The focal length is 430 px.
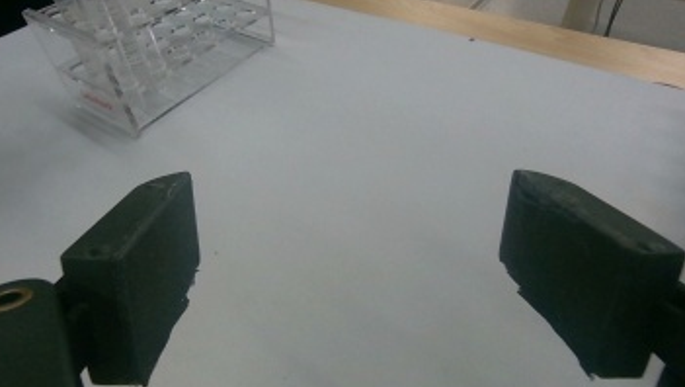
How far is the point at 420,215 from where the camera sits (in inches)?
9.45

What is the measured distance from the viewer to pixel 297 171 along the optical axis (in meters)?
0.266

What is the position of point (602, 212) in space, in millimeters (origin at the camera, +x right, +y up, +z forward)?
(48, -3, 81)

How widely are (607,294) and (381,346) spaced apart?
5.07 inches

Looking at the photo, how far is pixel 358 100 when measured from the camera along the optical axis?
0.316 metres

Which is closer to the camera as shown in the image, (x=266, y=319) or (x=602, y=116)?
(x=266, y=319)

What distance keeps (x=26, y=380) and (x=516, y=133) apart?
0.289 meters

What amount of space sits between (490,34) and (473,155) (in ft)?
0.678

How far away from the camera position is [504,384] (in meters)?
0.177

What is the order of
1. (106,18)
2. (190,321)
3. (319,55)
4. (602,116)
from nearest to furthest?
(190,321)
(106,18)
(602,116)
(319,55)

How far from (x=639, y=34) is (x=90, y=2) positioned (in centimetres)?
205.4

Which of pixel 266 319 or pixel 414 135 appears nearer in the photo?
pixel 266 319

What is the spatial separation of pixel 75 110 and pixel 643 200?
388 millimetres

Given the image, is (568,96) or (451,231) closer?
(451,231)

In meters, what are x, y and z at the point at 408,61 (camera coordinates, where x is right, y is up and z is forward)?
(0.054, 0.108, 0.352)

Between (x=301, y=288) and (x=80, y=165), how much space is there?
0.591 ft

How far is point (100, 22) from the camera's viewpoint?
10.27 inches

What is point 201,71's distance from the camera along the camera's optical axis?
33.9 centimetres

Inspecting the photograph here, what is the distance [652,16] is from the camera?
6.030 feet

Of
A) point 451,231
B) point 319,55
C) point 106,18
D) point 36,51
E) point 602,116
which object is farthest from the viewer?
point 36,51

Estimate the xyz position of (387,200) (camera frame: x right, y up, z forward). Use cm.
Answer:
(2.6, -0.4, 24.8)

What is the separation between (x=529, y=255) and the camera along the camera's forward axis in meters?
0.092

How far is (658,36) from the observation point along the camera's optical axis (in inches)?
67.76
